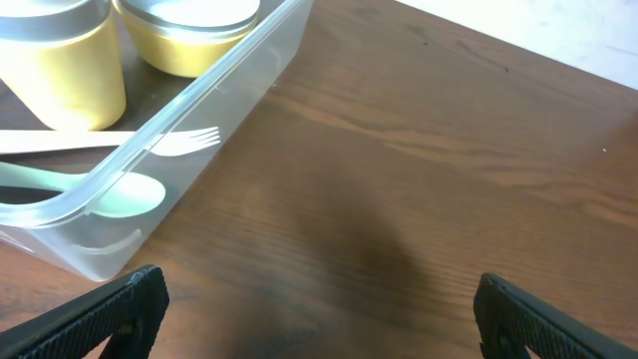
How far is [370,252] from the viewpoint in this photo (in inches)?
9.32

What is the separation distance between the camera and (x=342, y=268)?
0.733 feet

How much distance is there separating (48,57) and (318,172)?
0.186 meters

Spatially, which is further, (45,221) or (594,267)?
(594,267)

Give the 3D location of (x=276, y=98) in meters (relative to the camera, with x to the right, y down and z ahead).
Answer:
(-0.038, -0.078, 0.314)

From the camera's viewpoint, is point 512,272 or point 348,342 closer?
point 348,342

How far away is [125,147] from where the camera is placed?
0.122 meters

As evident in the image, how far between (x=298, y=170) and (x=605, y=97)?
1.812 feet

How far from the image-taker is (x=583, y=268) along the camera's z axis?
0.280 m

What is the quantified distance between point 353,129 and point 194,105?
0.188 meters

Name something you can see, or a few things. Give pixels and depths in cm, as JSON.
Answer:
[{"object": "cup", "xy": [61, 58], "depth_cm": 17.2}]

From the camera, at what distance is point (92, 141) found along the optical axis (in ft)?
0.719

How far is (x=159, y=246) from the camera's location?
202 millimetres

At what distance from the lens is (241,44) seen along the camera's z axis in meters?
0.178

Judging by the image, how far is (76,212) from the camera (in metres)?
0.108

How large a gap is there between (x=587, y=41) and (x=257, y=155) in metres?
0.596

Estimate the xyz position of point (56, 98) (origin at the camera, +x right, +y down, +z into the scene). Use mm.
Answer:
(-157, -48, 193)
